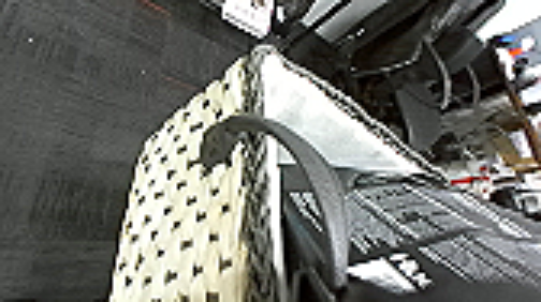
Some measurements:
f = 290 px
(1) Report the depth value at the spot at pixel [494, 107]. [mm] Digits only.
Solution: 2205
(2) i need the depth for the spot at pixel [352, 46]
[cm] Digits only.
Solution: 126.6
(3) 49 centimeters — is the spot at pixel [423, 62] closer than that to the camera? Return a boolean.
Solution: false
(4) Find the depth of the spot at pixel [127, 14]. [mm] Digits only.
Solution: 978
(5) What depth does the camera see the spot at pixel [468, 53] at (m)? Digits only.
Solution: 1.201
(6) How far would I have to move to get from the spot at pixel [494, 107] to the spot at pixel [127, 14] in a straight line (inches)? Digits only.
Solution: 100.1
